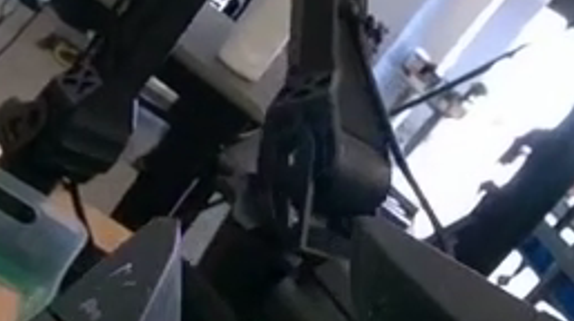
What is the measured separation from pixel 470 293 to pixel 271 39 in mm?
1045

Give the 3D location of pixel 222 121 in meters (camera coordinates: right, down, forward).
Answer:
(-0.097, -0.057, 1.039)

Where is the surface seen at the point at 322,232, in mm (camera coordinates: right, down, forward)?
(17, 39, 398)

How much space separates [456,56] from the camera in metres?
5.22

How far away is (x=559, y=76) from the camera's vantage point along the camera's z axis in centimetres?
478.7

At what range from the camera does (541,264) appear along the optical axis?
446.9 cm

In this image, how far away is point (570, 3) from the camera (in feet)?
16.75

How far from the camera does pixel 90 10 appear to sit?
1.02 metres

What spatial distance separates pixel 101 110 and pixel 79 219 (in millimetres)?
94

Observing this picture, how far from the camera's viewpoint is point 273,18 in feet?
3.60

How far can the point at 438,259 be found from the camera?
0.301ft

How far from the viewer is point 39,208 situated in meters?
0.57

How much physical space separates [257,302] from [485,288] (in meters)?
0.33

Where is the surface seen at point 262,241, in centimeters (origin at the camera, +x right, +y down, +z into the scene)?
(-1.5, 4.5, 40.5)

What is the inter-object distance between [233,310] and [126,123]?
230 mm

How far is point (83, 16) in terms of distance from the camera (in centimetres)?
103.6

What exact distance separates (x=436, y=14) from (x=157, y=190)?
440.1 centimetres
